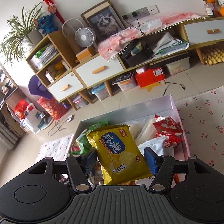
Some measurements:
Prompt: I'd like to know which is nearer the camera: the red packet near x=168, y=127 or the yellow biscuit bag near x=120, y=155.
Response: Pretty sure it's the yellow biscuit bag.

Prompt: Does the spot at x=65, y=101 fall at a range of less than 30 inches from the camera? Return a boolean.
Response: false

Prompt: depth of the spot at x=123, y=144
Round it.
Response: 13 centimeters, roughly.

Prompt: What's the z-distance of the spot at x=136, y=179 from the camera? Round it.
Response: That's 11 centimeters.

